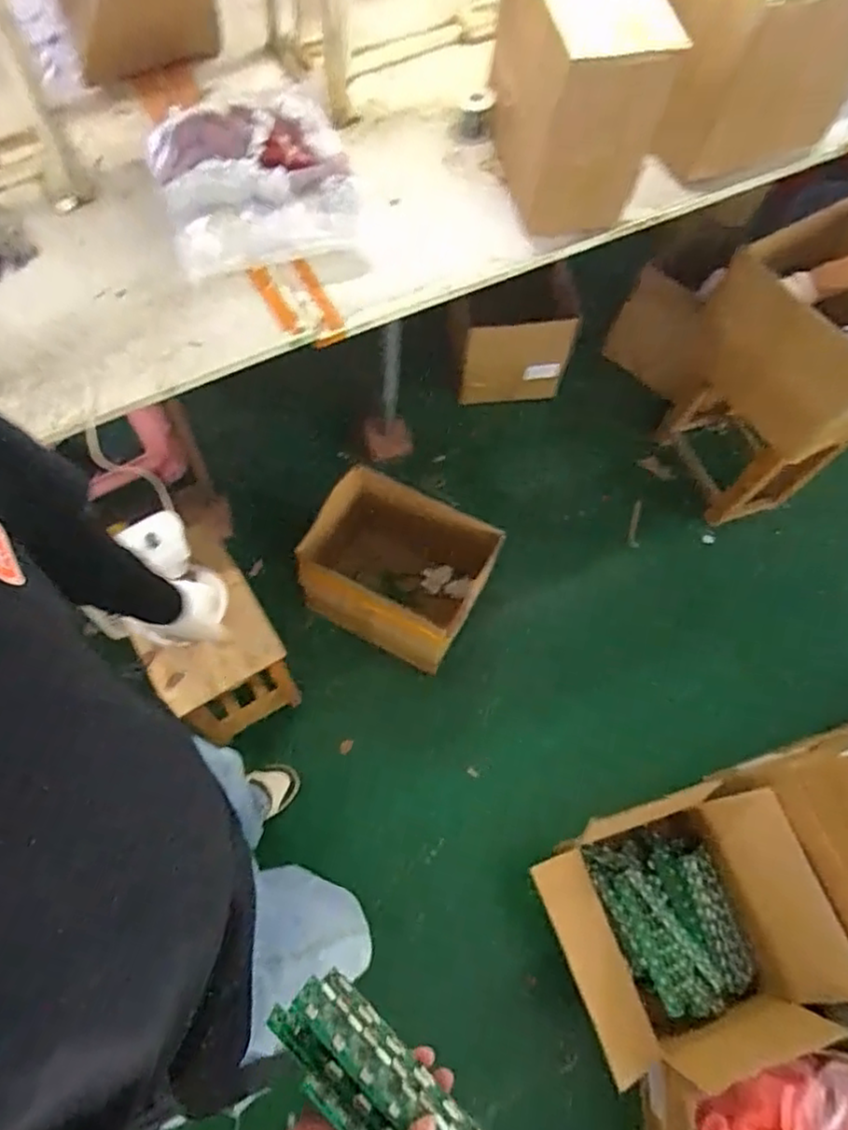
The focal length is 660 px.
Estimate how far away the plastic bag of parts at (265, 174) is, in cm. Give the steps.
Endpoints: (162, 199), (348, 160)
Actual size ≈ 30.6 cm
Apparent size = √((348 − 162)² + (199 − 160)²) = 190 px
Depth = focal length × actual size ÷ apparent size = 660 × 30.6 ÷ 190 = 106.3 cm
